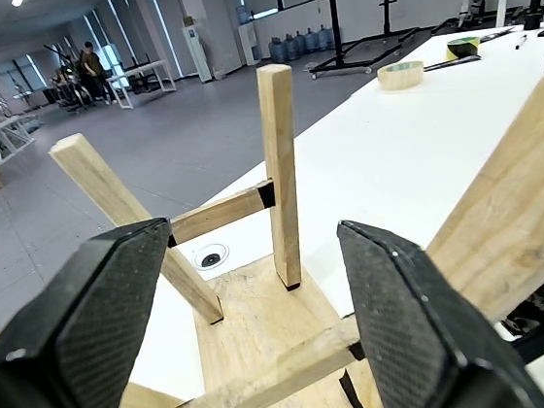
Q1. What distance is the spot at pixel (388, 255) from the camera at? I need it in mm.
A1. 70 millimetres

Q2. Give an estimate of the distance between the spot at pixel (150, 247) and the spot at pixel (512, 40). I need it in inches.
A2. 51.0 inches

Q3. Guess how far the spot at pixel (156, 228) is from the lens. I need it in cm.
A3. 9.3 centimetres

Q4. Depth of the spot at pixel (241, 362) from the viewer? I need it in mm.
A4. 266 millimetres

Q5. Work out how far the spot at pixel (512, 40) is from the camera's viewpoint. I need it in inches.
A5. 38.0 inches

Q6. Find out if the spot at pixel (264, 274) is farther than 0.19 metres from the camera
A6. yes

